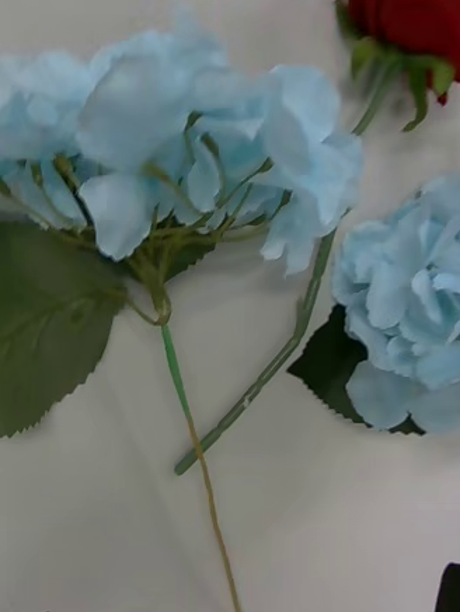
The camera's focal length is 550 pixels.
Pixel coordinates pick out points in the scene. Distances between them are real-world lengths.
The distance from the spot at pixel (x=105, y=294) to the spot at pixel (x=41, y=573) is 5.6 in.
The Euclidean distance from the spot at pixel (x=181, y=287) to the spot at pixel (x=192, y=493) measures 4.3 in.
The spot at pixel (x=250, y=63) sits 10.8 in from the camera.
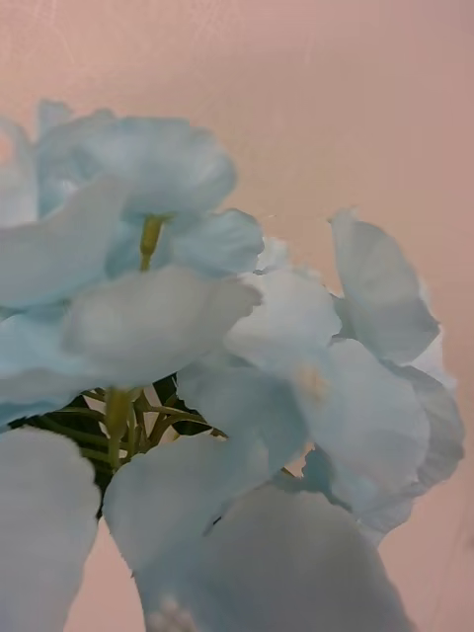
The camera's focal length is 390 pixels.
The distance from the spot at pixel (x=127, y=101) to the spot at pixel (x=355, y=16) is 5.0 in.
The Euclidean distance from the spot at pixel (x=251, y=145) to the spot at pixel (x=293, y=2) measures 2.9 in.
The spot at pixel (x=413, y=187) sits 8.7 in from the camera.
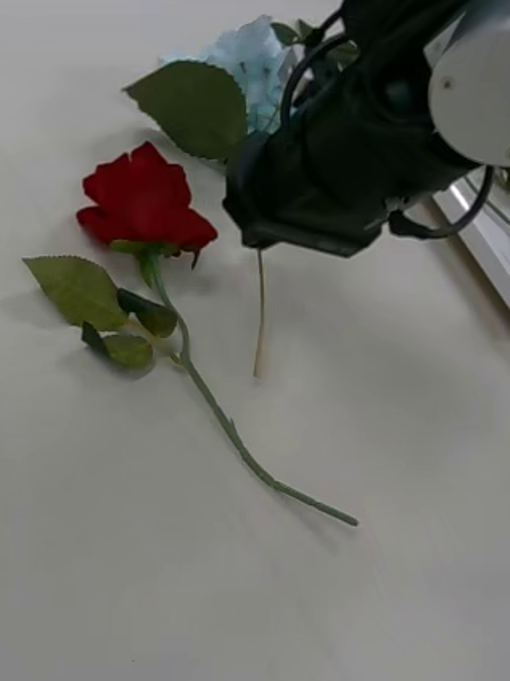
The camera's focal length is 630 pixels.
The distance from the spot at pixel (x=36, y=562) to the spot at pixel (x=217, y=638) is 4.6 in.
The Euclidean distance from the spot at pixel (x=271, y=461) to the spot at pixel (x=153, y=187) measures 8.1 in.
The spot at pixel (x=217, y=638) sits 14.1 in from the camera.
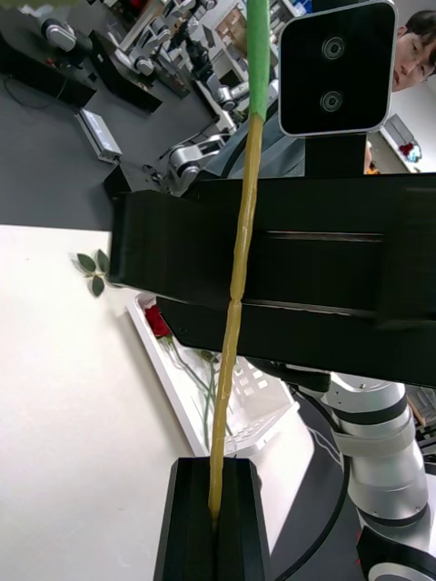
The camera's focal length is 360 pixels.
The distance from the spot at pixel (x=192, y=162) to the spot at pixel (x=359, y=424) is 77.6 in.
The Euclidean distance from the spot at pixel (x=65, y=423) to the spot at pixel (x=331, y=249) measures 19.4 in.
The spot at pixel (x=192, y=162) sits 80.9 in from the camera.
